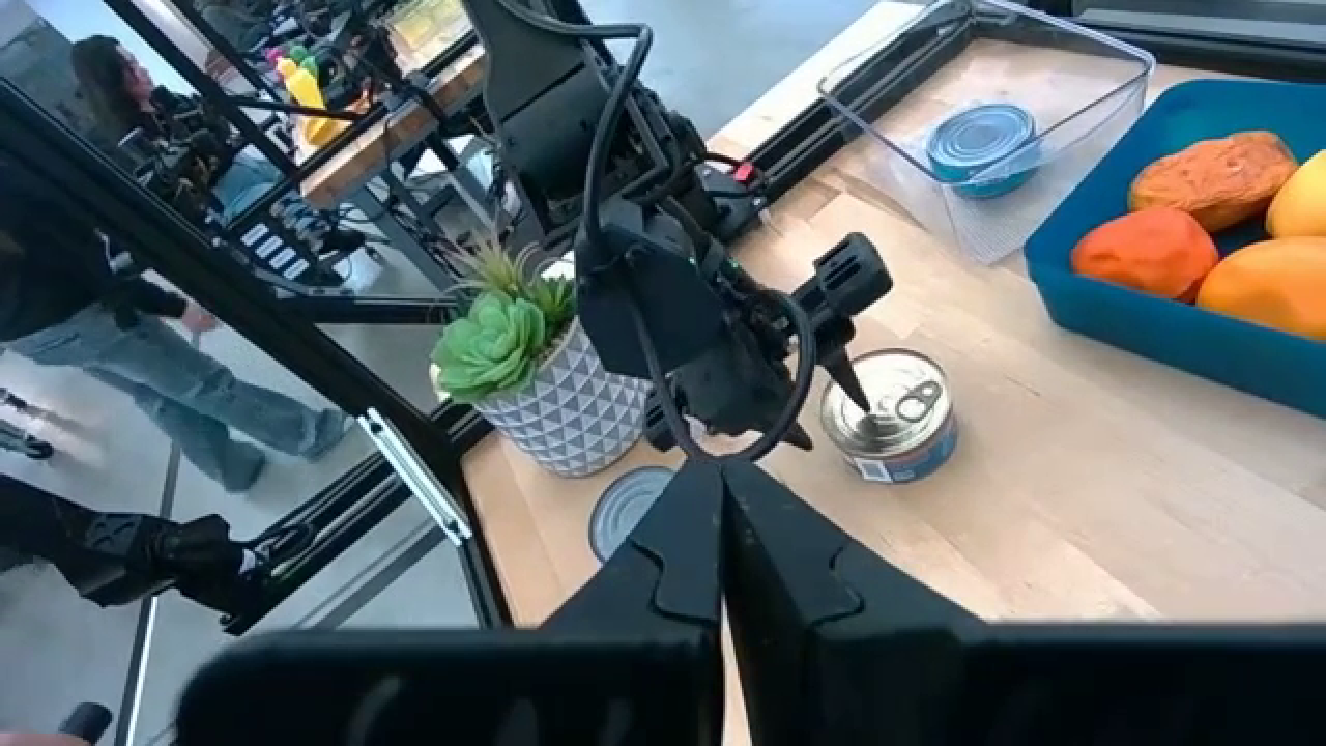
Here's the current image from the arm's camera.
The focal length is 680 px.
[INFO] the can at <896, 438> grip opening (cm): 8
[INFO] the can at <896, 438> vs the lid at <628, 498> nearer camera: can
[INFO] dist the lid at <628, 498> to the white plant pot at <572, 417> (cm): 8
